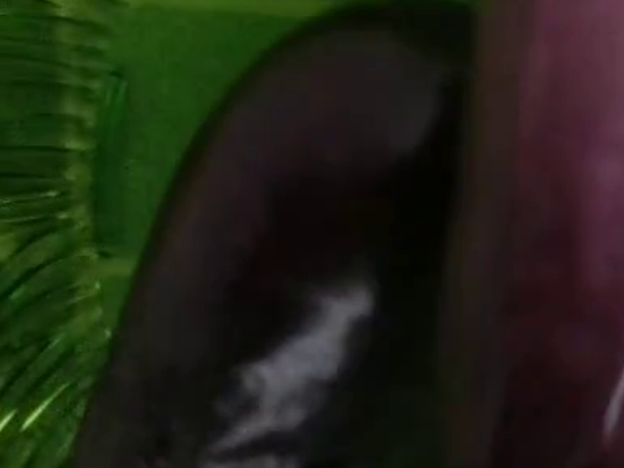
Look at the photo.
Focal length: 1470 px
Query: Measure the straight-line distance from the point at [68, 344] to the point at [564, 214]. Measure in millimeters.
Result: ~129 millimetres
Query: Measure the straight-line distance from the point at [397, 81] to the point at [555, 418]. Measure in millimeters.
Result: ~55 millimetres
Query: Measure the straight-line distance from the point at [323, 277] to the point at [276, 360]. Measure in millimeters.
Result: ~10 millimetres
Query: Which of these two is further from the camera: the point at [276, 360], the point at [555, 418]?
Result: the point at [276, 360]
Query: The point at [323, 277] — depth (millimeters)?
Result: ~151 millimetres
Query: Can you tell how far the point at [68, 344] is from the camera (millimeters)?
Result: ~222 millimetres
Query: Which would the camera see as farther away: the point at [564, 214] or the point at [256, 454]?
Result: the point at [256, 454]
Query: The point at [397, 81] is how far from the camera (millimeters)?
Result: ~150 millimetres
